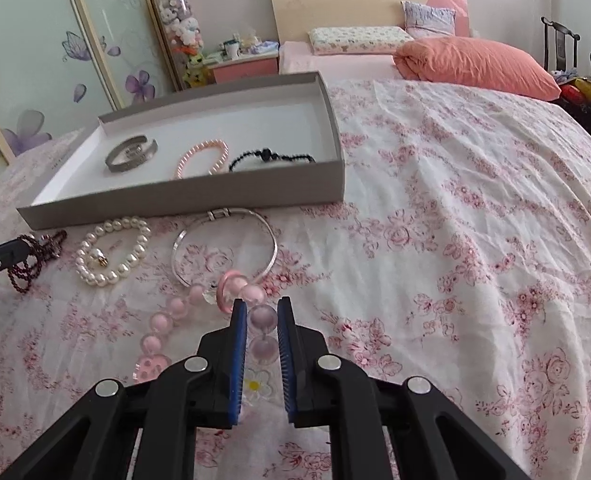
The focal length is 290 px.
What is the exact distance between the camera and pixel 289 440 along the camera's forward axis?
106mm

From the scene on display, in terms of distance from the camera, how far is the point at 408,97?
0.315 m

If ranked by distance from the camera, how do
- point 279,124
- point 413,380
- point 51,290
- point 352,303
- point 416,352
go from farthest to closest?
point 279,124 > point 51,290 > point 352,303 > point 416,352 > point 413,380

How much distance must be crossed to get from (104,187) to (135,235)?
0.103m

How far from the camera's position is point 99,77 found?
44.28 inches

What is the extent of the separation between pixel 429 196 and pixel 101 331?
0.783 ft

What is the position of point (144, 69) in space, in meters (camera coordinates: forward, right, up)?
(1.522, -0.983, 1.154)

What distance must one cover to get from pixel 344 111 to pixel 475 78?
932 mm

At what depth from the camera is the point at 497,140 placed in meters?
0.244

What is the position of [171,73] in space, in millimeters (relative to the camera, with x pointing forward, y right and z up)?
(1901, -952, 1337)

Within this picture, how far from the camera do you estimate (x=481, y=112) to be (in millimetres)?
290

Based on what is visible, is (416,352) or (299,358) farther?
(416,352)

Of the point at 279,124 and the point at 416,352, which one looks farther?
the point at 279,124

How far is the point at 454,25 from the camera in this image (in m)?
1.471

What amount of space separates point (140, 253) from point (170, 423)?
160 mm

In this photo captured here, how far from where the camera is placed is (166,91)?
6.064 feet

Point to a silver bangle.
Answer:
[218,213]

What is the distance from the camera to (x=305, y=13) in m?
1.581

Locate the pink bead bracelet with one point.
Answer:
(175, 306)
